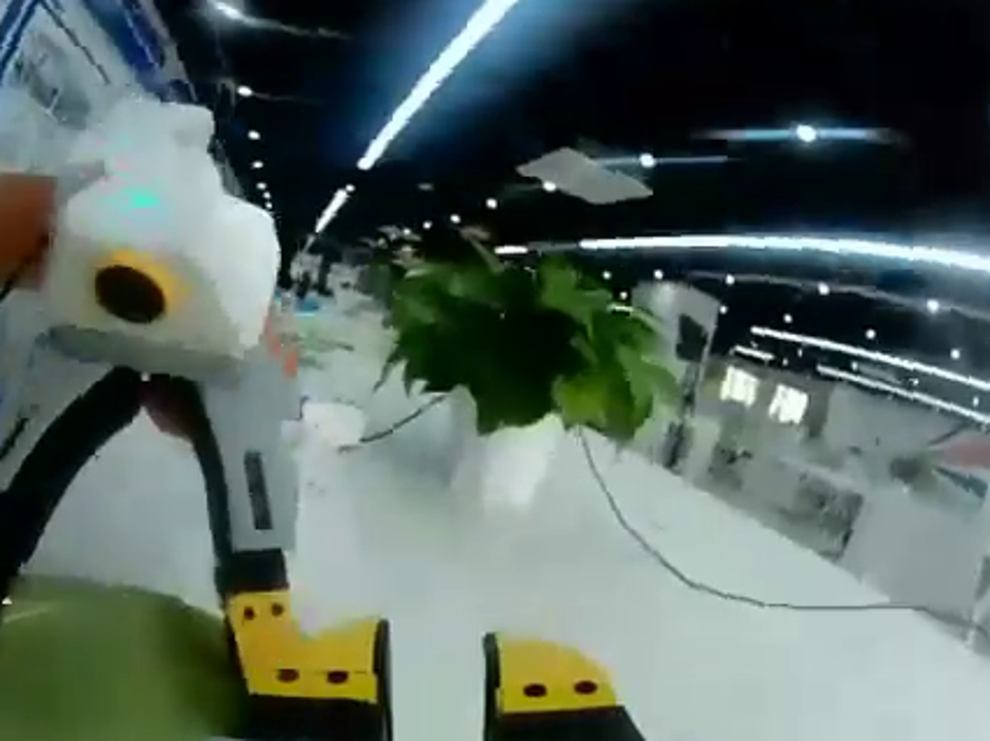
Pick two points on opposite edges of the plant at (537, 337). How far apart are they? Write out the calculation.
Actual size: about 18.6 cm
Endpoints: (518, 425), (555, 259)
Size in the image = sqrt((555 - 518)^2 + (425 - 259)^2) = 170 px
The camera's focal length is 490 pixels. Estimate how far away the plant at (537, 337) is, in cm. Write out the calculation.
Distance = focal length * actual size / size in the image = 490 * 18.6 / 170 = 53.6 cm
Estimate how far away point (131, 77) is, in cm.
202.5
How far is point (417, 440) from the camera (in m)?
0.842
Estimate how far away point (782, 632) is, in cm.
40.0
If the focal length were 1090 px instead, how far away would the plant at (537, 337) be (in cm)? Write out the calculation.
Distance = focal length * actual size / size in the image = 1090 * 18.6 / 170 = 119.3 cm
